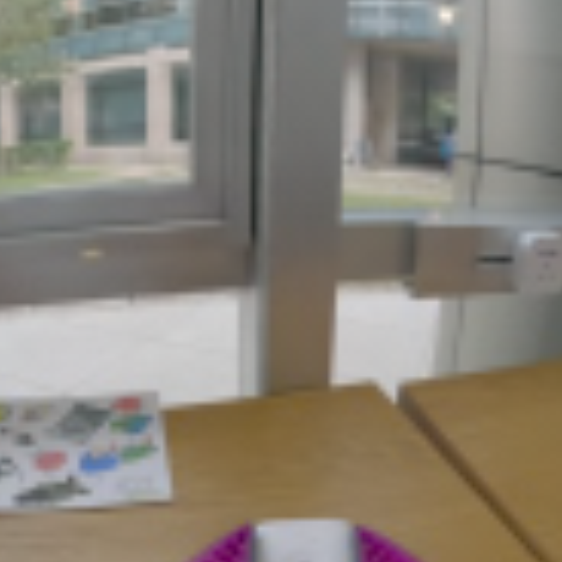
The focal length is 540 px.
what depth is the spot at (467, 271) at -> 55.6 centimeters
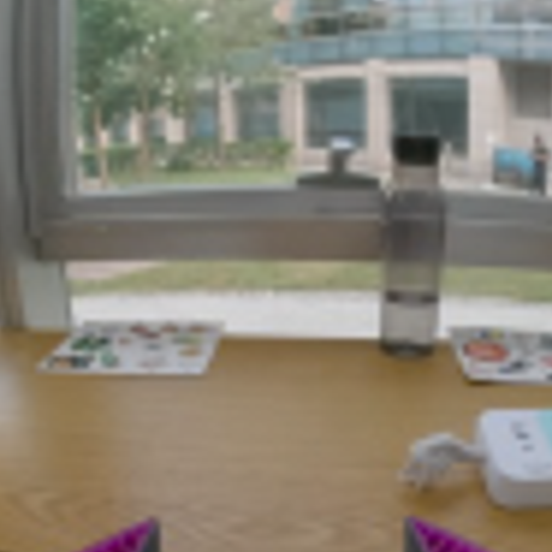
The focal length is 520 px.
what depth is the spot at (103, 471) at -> 39.5 centimeters
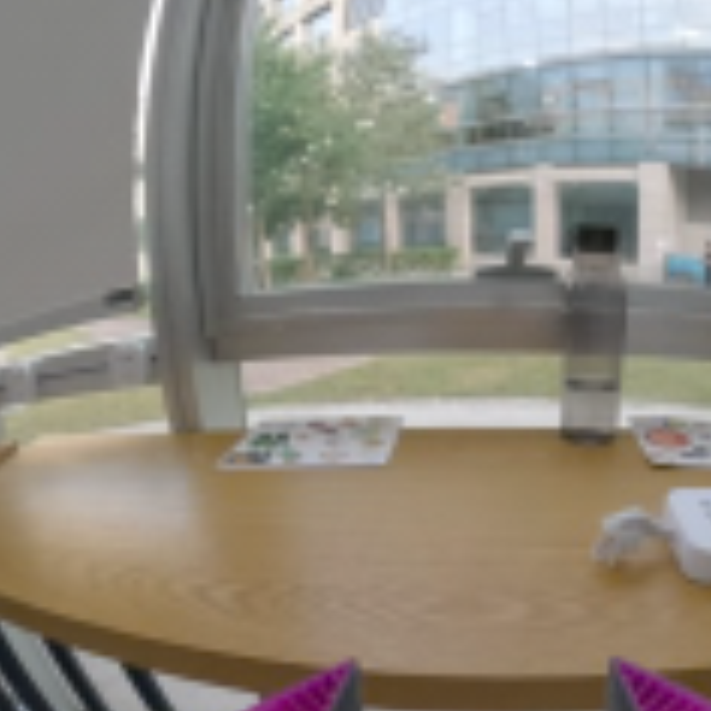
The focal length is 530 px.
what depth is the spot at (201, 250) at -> 76.3 centimeters
